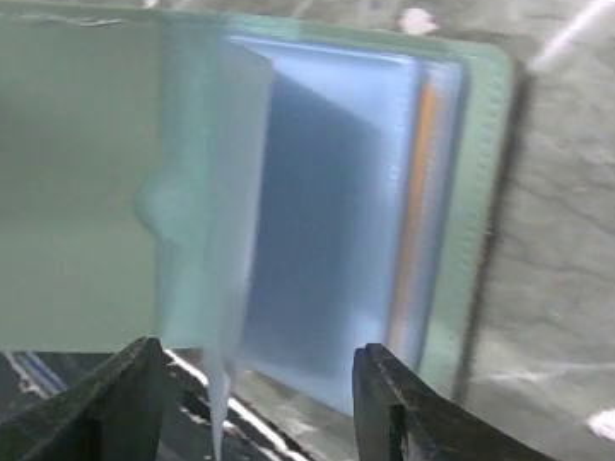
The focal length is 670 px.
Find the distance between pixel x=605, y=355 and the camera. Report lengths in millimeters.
approx. 156 millimeters
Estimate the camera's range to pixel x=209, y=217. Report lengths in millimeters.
approx. 194 millimeters
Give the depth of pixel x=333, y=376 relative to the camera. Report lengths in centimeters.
approx. 19.6 centimeters
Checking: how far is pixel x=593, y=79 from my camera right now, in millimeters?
approx. 144 millimeters
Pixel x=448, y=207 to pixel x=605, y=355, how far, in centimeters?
approx. 5.0 centimeters
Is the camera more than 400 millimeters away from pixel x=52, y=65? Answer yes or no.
no
